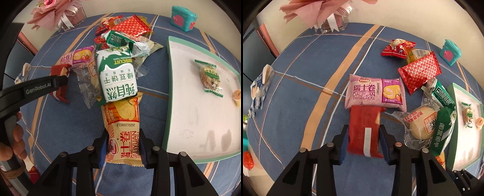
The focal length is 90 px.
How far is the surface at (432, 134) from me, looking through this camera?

10.3 cm

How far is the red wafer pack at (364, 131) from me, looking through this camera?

11.5 cm

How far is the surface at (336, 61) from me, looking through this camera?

20.7 cm

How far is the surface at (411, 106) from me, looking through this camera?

16.4 cm

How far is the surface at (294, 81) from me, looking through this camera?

19.0 cm

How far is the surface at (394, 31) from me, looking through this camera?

27.3 cm

